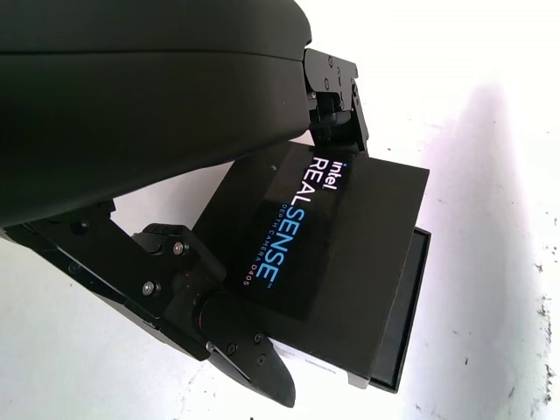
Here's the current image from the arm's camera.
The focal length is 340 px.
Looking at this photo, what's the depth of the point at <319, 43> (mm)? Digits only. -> 316
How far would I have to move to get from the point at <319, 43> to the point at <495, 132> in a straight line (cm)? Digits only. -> 17.4
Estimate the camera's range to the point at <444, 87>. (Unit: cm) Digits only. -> 30.5
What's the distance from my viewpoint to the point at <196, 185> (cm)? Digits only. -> 25.0
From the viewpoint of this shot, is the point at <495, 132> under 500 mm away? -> Yes.
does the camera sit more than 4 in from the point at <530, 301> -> Yes.
